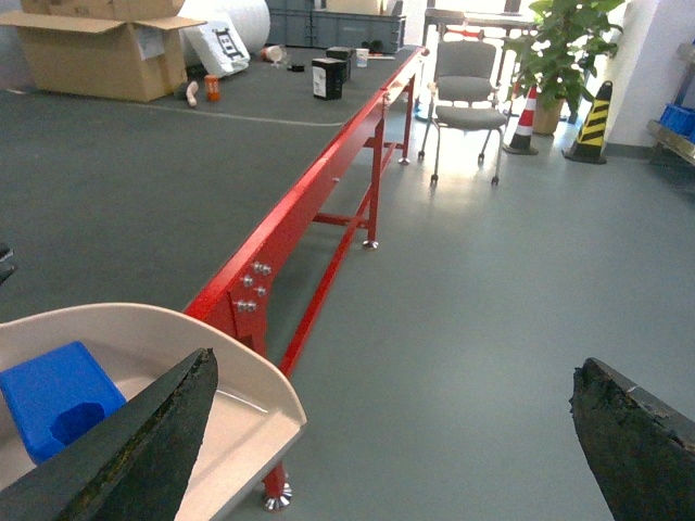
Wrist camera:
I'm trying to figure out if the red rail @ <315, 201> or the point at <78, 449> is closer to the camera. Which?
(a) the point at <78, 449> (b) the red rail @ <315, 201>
a
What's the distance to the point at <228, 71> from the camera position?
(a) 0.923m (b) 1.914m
b
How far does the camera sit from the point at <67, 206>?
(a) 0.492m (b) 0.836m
b
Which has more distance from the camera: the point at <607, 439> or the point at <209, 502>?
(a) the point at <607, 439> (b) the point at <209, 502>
b
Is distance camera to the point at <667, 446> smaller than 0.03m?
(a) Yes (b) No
b
